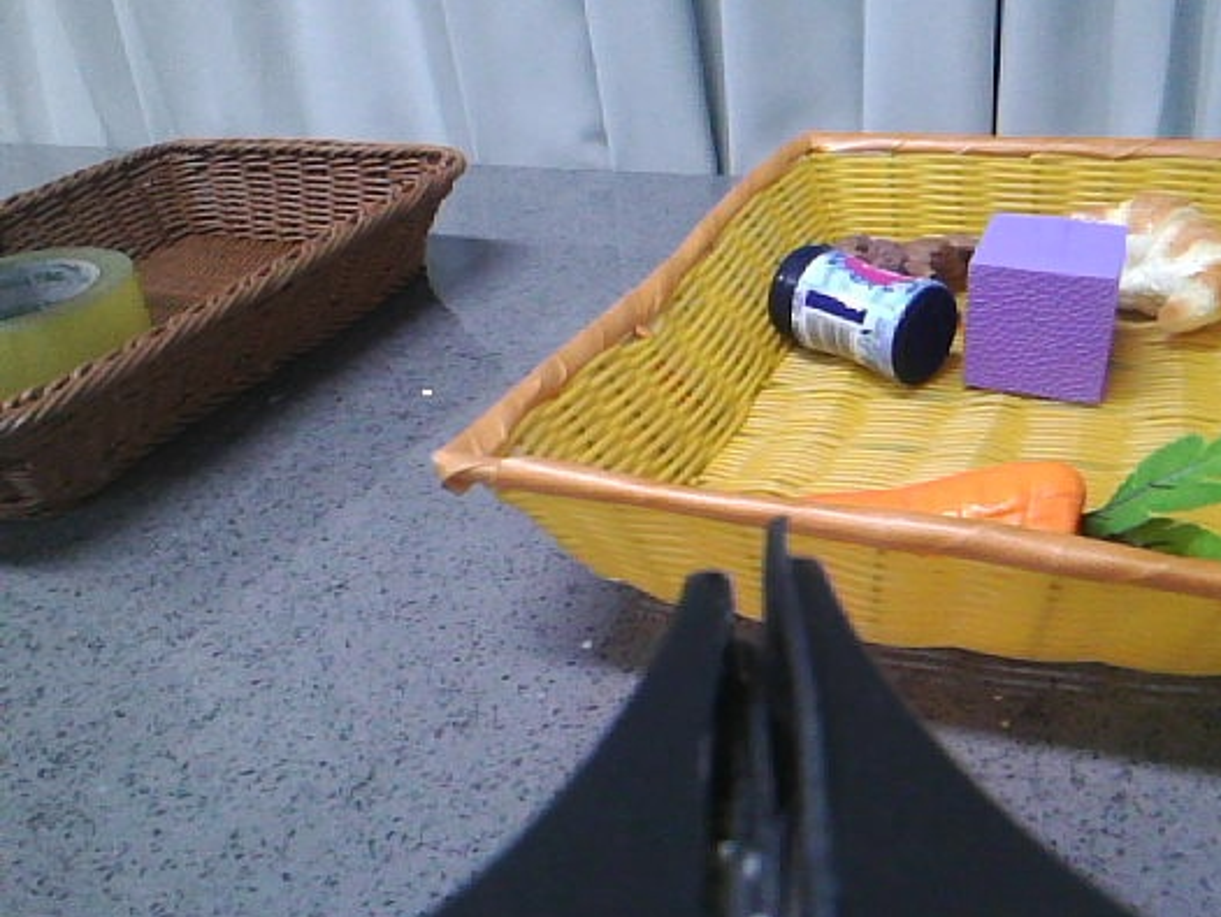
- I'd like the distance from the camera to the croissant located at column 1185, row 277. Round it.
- 52 centimeters
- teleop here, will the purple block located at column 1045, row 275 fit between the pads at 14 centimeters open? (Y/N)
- Y
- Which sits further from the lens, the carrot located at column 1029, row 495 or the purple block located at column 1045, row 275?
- The purple block
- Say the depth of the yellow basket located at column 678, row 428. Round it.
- 46 centimeters
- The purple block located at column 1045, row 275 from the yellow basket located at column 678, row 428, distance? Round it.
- 16 centimeters
